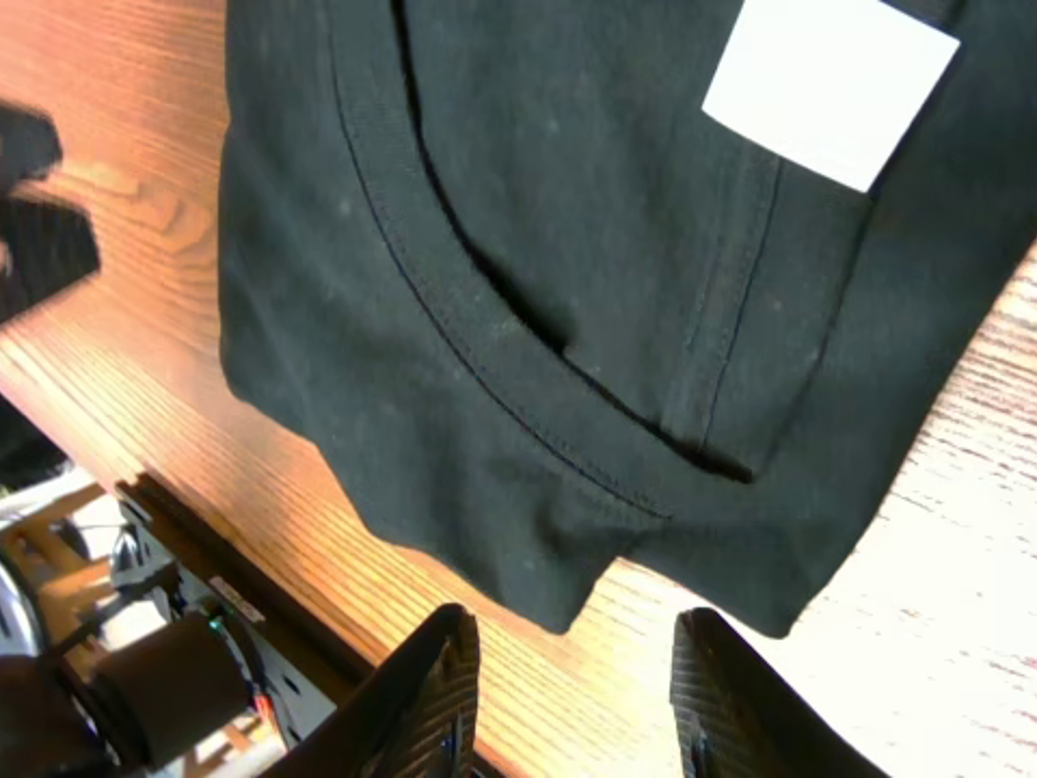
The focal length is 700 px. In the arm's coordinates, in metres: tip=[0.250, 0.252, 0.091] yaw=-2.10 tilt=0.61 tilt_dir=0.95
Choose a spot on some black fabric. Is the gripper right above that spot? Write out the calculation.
Black fabric: at (629, 256)
Where the gripper would land: (800, 416)
Offset right in the image ≈ -0.046 m
Offset up in the image ≈ 0.033 m
Image right, in the arm's axes = (cos(yaw), sin(yaw)) = (cos(-2.10), sin(-2.10)) = (-0.505, -0.863)
Image up, in the arm's axes = (-sin(yaw), cos(yaw)) = (0.863, -0.505)
Move = offset right × image right + offset up × image up = -0.046 × (-0.505, -0.863) + 0.033 × (0.863, -0.505) = (0.052, 0.023) m
Goal = tip + move = (0.250, 0.252) + (0.052, 0.023) = (0.302, 0.275) m
Length of the move = √(0.052² + 0.023²) = 0.057 m
Lined up (within 0.02 m)? 0.057 ≥ 0.02, so no
